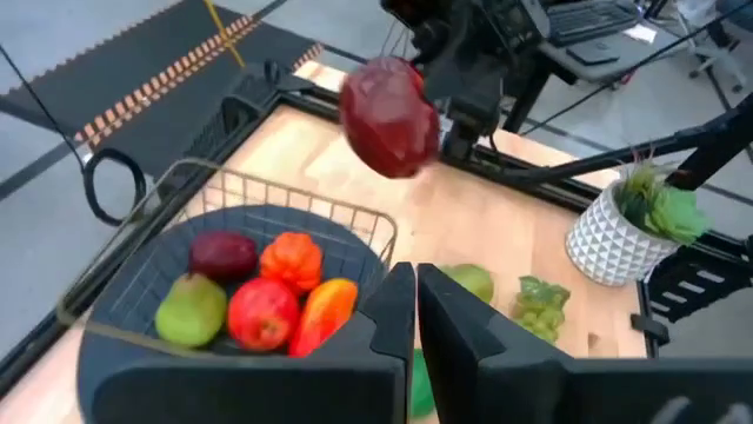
(1) Width of the red apple seen at (261, 317) please. In meters, please.
Solution: 0.077 m
(2) What is the depth value of the green pear seen at (192, 309)? In meters, please.
Solution: 0.406 m
(3) Depth of the red apple seen at (261, 317) from the viewer? In meters, please.
Solution: 0.410 m
(4) Could you tell me how far apart the red apple seen at (261, 317) and the green pear seen at (192, 309) really are? In meters, please.
Solution: 0.074 m
